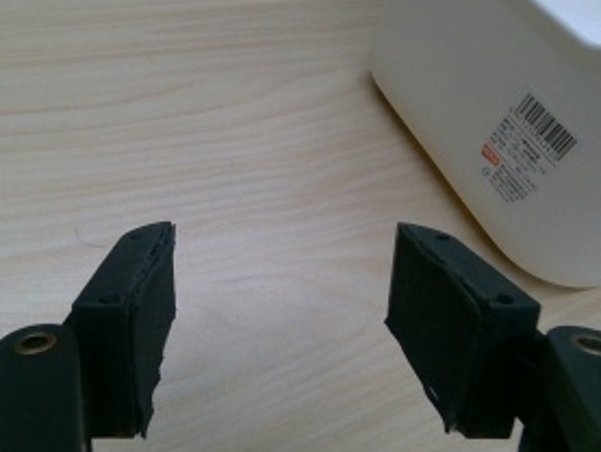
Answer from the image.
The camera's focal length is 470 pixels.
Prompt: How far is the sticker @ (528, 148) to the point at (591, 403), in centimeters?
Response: approximately 13.4 centimeters

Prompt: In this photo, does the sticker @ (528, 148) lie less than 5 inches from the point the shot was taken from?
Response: no

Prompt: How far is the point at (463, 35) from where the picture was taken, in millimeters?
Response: approximately 195 millimeters

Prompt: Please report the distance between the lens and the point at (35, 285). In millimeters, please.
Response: approximately 155 millimeters

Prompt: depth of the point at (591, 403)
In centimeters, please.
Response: approximately 6.1 centimeters

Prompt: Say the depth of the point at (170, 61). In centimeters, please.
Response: approximately 24.5 centimeters

